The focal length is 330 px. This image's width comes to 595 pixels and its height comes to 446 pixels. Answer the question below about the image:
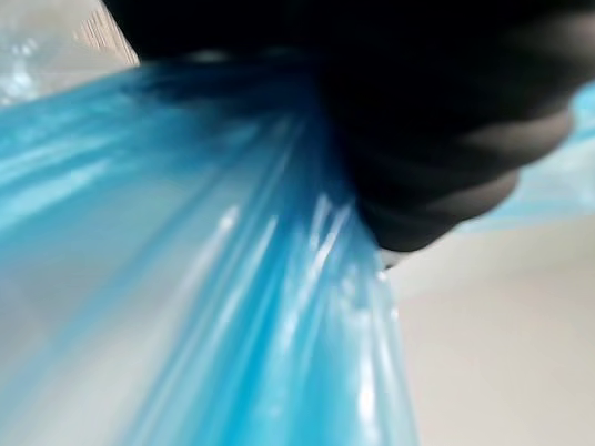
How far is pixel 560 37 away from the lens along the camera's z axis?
0.085m

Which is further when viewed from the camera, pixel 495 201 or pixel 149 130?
pixel 149 130

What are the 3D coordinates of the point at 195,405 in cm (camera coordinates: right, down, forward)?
(-4.1, 7.3, 13.1)

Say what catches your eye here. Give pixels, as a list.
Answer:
- bunched blue film (208, 334)
- dark cover (429, 100)

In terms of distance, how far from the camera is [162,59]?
9.4 cm

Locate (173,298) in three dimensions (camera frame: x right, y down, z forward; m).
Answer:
(-0.049, 0.030, 0.133)

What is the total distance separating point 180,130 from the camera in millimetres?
112

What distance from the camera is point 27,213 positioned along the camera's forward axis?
0.135 m

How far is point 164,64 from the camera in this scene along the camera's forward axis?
95 millimetres

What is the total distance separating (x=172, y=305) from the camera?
0.436 ft

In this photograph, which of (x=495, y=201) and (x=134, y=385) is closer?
(x=495, y=201)

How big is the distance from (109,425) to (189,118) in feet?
0.380

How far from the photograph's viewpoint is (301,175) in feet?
0.285

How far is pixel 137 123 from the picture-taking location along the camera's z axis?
0.408ft

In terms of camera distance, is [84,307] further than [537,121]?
Yes

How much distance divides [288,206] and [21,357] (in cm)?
11.7

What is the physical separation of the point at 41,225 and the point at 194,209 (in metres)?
0.066

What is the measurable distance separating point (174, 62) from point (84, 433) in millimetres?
130
